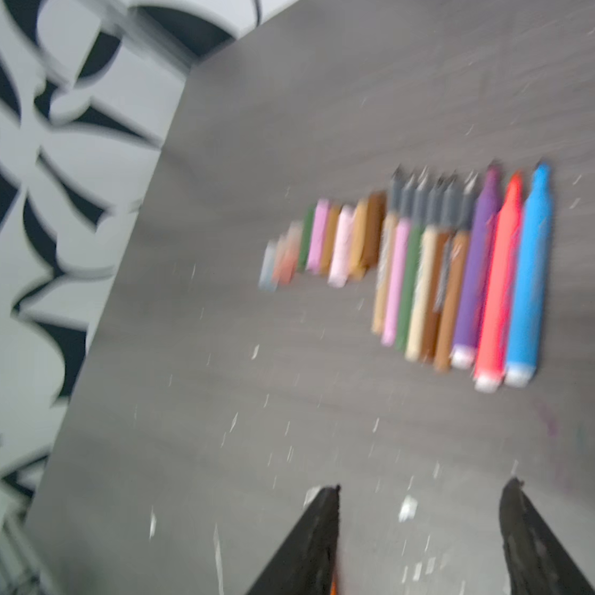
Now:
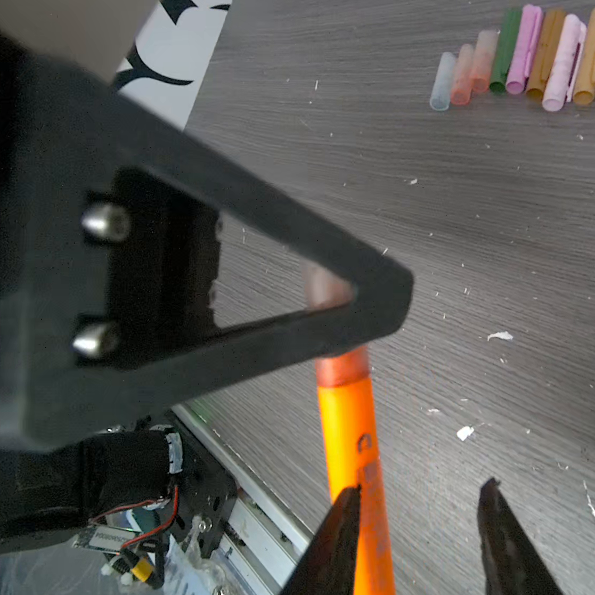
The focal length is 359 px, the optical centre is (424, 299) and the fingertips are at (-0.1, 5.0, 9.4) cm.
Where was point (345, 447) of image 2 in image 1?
out of view
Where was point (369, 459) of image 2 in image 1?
out of view
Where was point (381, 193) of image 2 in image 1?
[233, 368]
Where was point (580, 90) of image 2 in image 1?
[351, 270]
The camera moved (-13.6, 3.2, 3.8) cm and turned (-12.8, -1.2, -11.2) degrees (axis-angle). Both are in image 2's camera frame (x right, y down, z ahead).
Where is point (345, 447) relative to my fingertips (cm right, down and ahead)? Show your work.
Match in image 1: out of view, so can't triangulate
Depth by eye ≈ 9.2 cm
Right of the camera ≈ -2.0 cm
Down from the camera ≈ 3.6 cm
From the fingertips = (right, down, depth) − fingertips = (-2.0, 3.6, 9.2) − (-0.1, 5.0, 9.4) = (-1.9, -1.4, -0.2) cm
If I closed now, would that point be between the fingertips? maybe
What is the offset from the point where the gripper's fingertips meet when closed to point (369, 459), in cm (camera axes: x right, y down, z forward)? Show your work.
Match in image 1: out of view, so can't triangulate
Depth by eye ≈ 9.5 cm
Right of the camera ≈ -1.4 cm
Down from the camera ≈ 4.0 cm
From the fingertips = (right, down, depth) − fingertips = (-1.4, 4.0, 9.5) − (-0.1, 5.0, 9.4) = (-1.3, -1.0, 0.1) cm
If I closed now, would that point be between the fingertips? maybe
